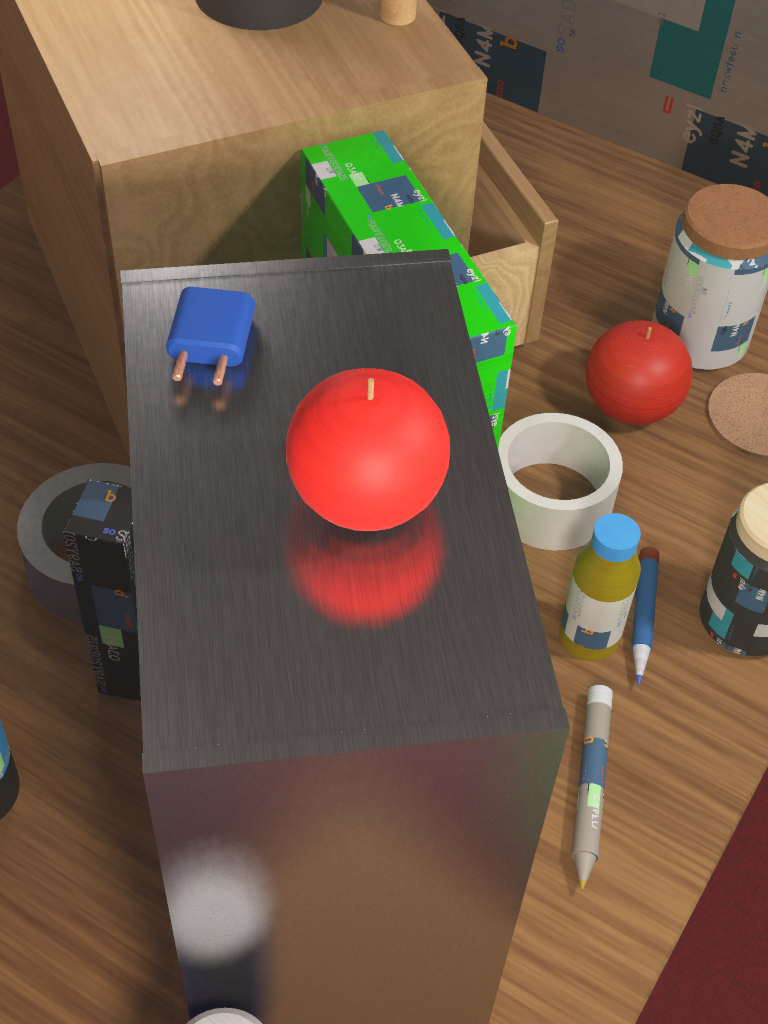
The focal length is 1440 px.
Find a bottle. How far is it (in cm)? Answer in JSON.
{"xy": [601, 589], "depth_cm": 94.8}
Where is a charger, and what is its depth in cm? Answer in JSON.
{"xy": [210, 329], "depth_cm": 68.0}
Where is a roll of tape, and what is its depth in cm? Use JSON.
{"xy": [568, 451], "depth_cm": 111.1}
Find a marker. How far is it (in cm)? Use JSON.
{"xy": [592, 781], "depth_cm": 93.6}
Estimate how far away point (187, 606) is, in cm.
59.9
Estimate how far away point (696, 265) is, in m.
1.115
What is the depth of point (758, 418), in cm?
115.9
